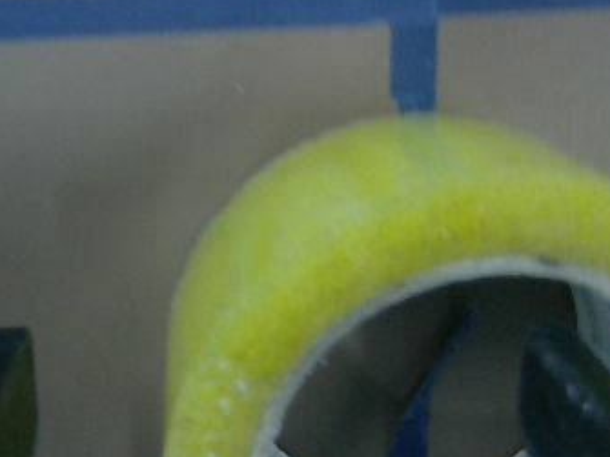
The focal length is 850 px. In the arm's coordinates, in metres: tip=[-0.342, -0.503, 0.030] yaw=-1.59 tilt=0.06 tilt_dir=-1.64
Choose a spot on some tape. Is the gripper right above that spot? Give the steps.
Tape: pixel (388, 224)
Where the gripper would land: (276, 356)
Error right in the image ≈ 0.015 m
Error up in the image ≈ 0.032 m
Image right, in the arm's axes = (cos(yaw), sin(yaw)) = (cos(-1.59), sin(-1.59)) = (-0.019, -1.000)
Image up, in the arm's axes = (-sin(yaw), cos(yaw)) = (1.000, -0.019)
Move = error right × image right + error up × image up = 0.015 × (-0.019, -1.000) + 0.032 × (1.000, -0.019) = (0.032, -0.016) m
New position = tip + move = (-0.342, -0.503) + (0.032, -0.016) = (-0.310, -0.519) m
Distance to move = √(0.032² + (-0.016)²) = 0.036 m
Lined up (within 0.02 m)? 0.036 ≥ 0.02, so no
